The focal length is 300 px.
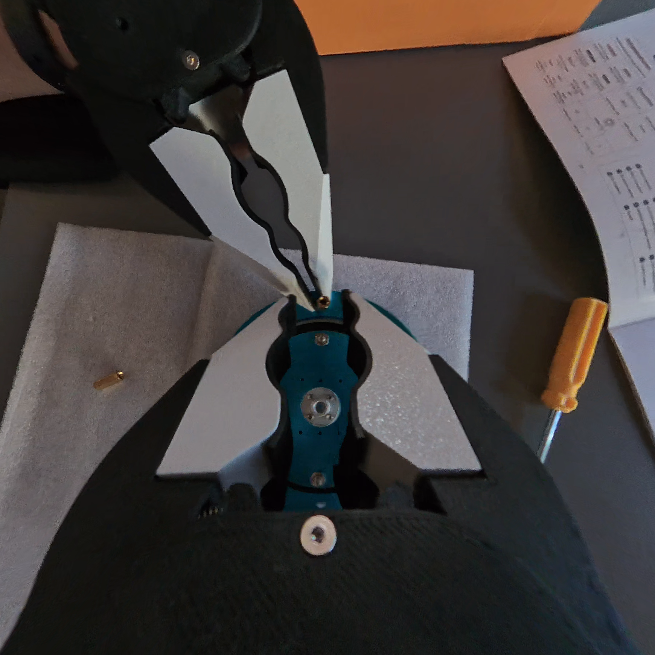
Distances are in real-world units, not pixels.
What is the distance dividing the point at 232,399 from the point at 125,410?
14.9 cm

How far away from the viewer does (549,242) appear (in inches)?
7.89

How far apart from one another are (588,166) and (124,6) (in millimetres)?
250

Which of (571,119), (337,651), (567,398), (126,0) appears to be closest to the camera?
(337,651)

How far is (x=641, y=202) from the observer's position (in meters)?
0.18

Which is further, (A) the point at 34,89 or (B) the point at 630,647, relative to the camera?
(A) the point at 34,89

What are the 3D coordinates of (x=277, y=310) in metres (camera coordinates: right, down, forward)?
(-0.020, -0.006, 0.118)

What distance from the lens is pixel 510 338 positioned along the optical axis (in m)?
0.19

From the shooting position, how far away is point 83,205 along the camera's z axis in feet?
0.69

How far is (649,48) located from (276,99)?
0.27m

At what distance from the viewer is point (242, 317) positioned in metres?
0.19

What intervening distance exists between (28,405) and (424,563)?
9.71 inches

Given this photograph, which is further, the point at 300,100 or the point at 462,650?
the point at 300,100

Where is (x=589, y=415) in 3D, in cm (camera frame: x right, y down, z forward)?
(15.7, 5.3, 18.5)

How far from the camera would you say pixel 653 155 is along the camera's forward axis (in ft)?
0.62

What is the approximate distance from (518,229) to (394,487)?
205 mm

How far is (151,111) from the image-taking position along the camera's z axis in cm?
11.6

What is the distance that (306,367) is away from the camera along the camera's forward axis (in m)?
0.17

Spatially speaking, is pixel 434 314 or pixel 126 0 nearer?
pixel 126 0

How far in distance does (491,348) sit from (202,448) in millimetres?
180

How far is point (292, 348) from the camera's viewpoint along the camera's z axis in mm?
166

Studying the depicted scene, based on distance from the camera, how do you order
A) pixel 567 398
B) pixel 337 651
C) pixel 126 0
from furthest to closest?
1. pixel 567 398
2. pixel 126 0
3. pixel 337 651

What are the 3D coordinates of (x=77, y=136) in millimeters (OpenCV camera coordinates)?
(-167, -127, 198)
